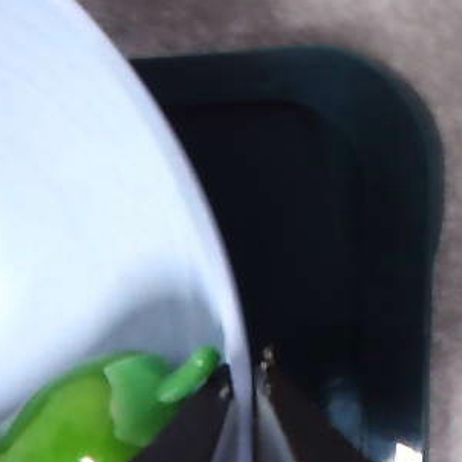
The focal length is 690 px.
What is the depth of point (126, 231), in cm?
14.5
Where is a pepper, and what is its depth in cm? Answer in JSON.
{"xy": [89, 419], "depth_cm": 13.3}
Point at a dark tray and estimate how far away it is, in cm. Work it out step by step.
Position in the image: (314, 149)
Opposite edges: (266, 51), (425, 438)
Apparent size = sqrt((425 - 266)**2 + (438 - 51)**2) = 418 px
True size ~ 8.1 cm
Distance = focal length * true size / apparent size = 690 * 8.1 / 418 = 13.4 cm
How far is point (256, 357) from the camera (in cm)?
14.9
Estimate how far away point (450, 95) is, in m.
0.125
